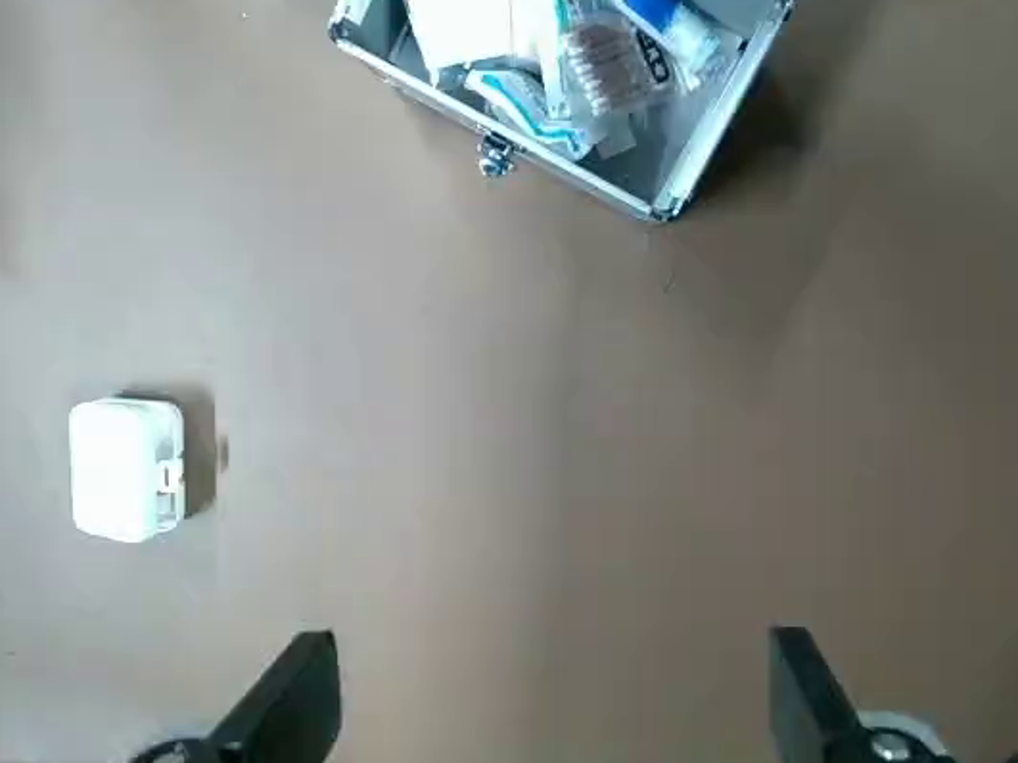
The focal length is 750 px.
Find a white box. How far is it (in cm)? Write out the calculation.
Pixel: (125, 466)
Opposite edges: (127, 397), (127, 541)
Size in pixels = 541 - 397 = 144 px
Real size ≈ 11.5 cm
Depth = focal length × real size / size in pixels = 750 × 11.5 / 144 = 59.9 cm
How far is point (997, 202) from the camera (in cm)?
58.6
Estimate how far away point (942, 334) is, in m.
0.603
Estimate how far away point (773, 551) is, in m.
0.635
